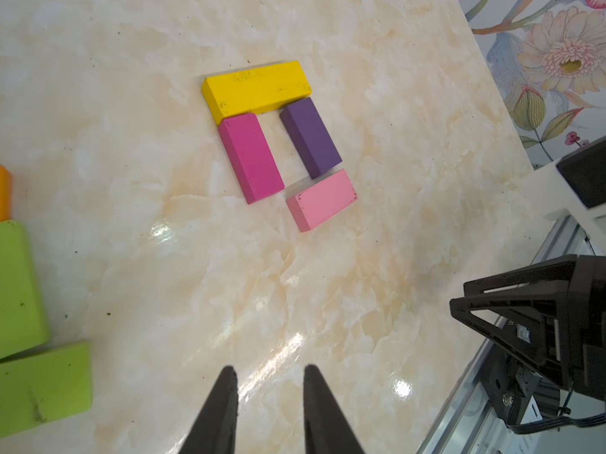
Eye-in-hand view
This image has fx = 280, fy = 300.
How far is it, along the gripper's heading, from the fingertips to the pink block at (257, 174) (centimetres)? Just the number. 13.8
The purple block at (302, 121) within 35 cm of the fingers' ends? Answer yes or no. yes
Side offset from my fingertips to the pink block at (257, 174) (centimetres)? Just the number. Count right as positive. -1.1
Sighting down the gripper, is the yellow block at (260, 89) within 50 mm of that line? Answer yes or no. no
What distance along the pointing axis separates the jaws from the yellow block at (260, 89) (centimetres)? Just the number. 18.0
